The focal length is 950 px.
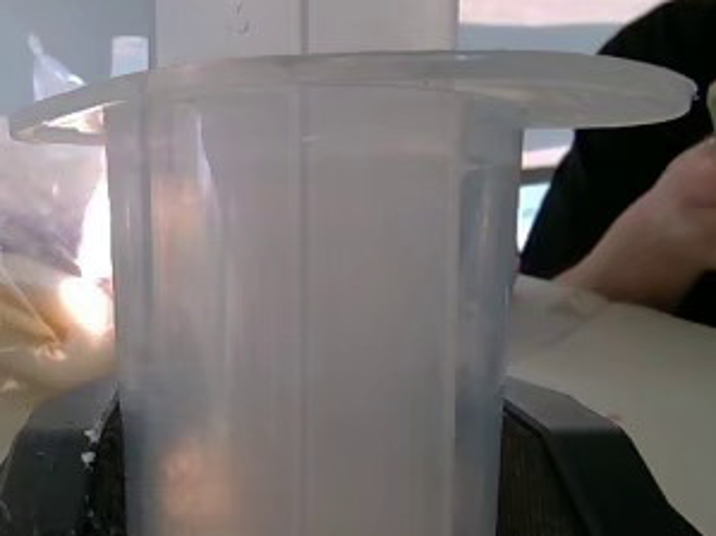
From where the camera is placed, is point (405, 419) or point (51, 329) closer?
point (405, 419)

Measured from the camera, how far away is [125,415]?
84 mm

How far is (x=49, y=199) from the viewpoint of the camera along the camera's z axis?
447 millimetres

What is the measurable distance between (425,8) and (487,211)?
0.71 inches

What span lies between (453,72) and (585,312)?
590 millimetres

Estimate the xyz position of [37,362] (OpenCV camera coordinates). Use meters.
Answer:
(-0.135, 0.040, 0.381)

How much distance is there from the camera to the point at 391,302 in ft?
0.254

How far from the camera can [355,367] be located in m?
0.077

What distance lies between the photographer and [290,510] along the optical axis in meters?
0.078

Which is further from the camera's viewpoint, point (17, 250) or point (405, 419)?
point (17, 250)

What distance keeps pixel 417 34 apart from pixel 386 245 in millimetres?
19

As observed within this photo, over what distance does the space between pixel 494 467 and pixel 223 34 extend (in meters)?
0.044

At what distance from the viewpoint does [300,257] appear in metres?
0.076

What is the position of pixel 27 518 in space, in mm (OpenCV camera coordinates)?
(-25, 19, 67)

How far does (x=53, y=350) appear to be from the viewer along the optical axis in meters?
0.382

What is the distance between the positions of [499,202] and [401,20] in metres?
0.017

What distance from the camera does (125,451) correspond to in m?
0.084

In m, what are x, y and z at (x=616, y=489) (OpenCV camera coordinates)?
(0.019, 0.017, 0.074)

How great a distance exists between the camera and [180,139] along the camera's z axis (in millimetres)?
77
